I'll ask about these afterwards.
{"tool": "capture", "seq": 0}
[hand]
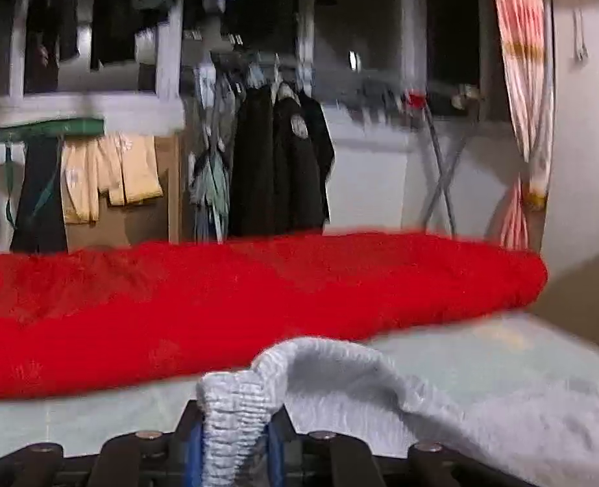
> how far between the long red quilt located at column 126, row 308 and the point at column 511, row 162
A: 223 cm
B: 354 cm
A
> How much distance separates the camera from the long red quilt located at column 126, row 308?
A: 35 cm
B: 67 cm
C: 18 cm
B
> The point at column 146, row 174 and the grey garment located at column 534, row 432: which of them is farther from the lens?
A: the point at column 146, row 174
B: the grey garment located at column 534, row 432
A
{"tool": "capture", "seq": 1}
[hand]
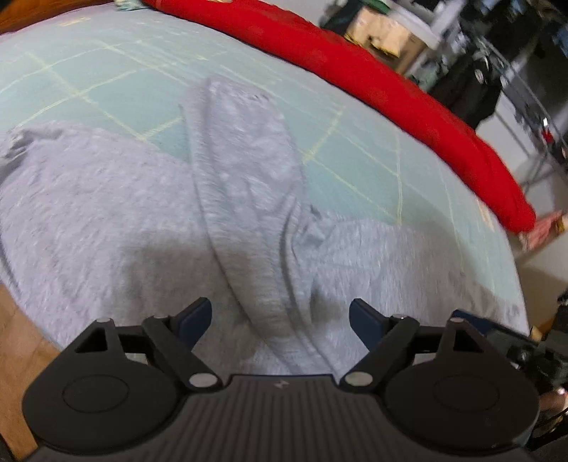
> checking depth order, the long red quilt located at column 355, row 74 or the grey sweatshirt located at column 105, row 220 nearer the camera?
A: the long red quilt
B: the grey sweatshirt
B
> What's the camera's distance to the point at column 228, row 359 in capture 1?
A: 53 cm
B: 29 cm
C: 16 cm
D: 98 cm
C
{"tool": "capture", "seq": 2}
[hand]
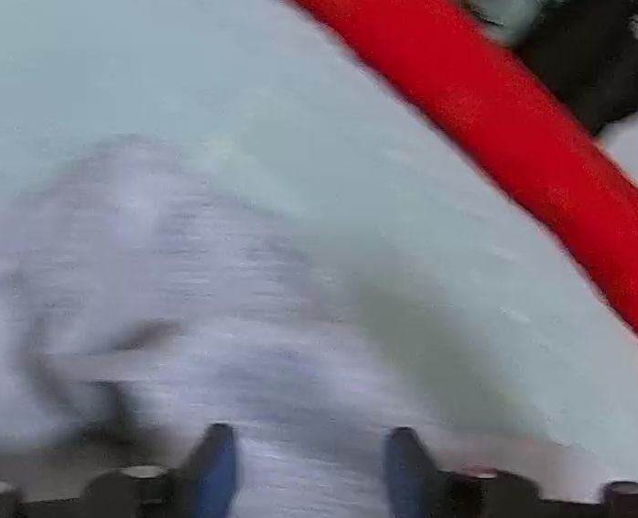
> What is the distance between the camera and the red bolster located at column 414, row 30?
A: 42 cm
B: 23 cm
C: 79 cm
C
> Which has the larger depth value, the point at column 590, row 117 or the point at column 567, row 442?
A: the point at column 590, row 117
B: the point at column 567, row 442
A
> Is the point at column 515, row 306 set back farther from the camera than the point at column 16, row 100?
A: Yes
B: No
A
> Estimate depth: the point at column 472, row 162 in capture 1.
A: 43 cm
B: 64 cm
B
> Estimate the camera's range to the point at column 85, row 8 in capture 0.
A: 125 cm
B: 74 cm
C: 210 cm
C
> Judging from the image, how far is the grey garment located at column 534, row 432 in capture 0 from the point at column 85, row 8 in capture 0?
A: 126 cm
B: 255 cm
B
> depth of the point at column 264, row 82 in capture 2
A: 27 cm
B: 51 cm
B
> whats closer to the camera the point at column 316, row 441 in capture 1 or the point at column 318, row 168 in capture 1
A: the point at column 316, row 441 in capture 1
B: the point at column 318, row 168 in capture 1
A
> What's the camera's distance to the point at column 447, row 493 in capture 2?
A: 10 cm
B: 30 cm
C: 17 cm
A
